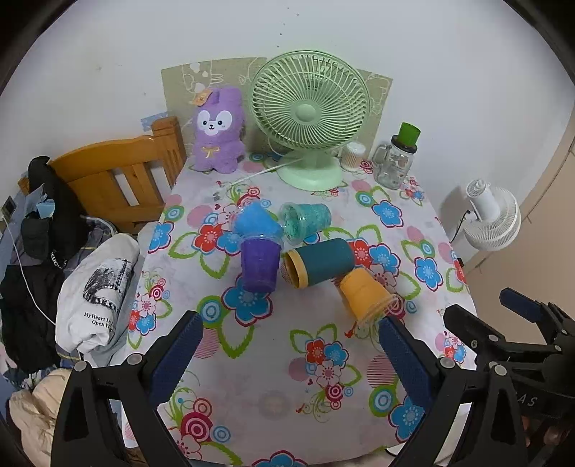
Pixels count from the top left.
Query: Which object has the smaller footprint in reality, the plush toy seen at (218, 146) or the purple cup seen at (260, 252)?
Result: the purple cup
Query: The orange cup seen at (364, 295) stays where it is. Does the plush toy seen at (218, 146) need to be moved left or right to reach it?
Result: right
Query: The orange cup seen at (364, 295) is the target. Which way does the purple cup seen at (260, 252) have to move in the image to reach it, right or left?
Result: right
